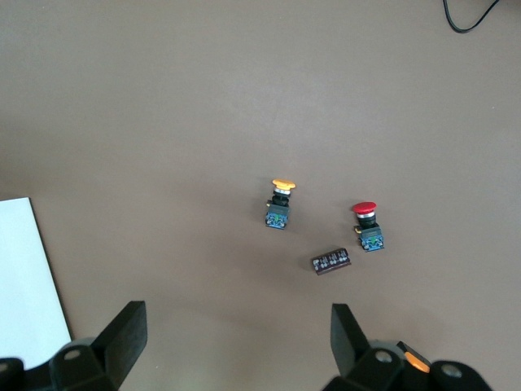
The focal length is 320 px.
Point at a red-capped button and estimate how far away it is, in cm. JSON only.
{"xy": [362, 208], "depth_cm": 52.0}
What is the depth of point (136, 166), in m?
0.561
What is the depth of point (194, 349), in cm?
60.6
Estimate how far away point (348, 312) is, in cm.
13.5
